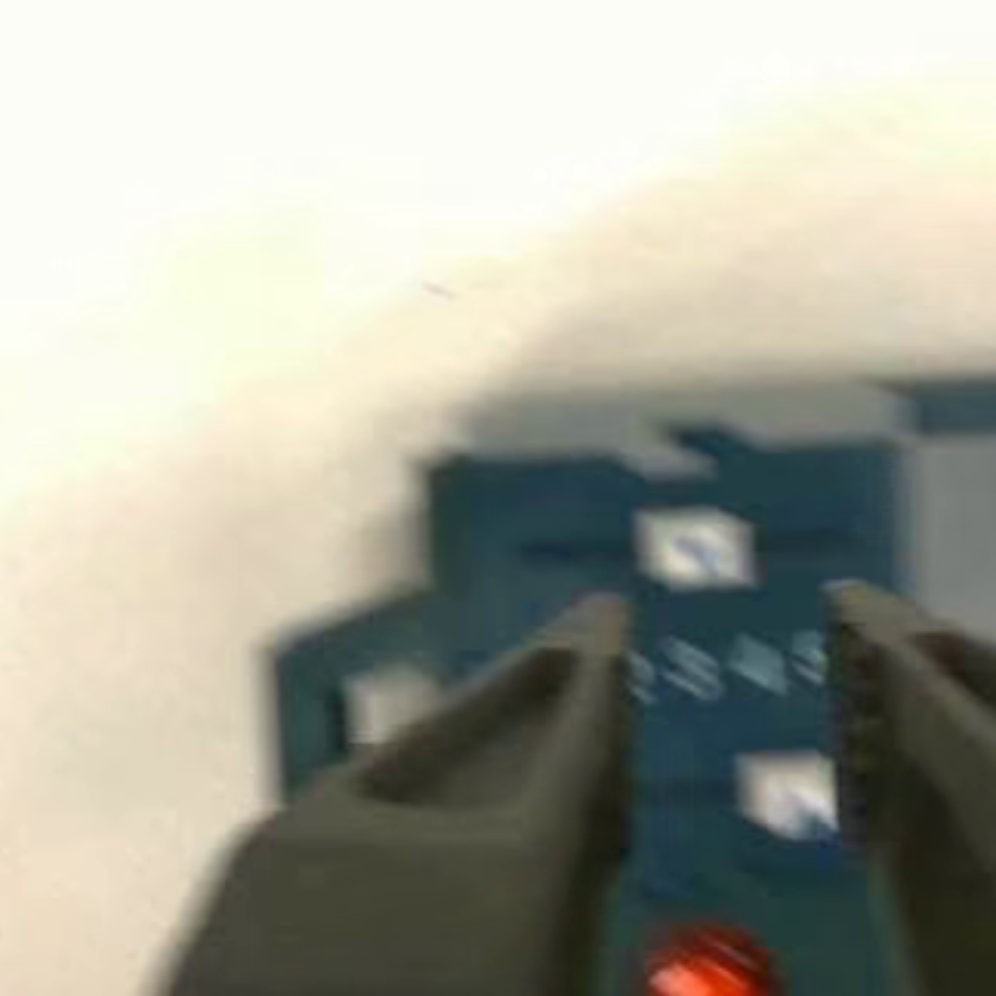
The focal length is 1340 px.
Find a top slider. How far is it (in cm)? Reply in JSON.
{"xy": [692, 550], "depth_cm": 30.2}
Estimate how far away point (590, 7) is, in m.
0.384
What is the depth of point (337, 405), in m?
0.390
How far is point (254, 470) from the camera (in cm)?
39.1
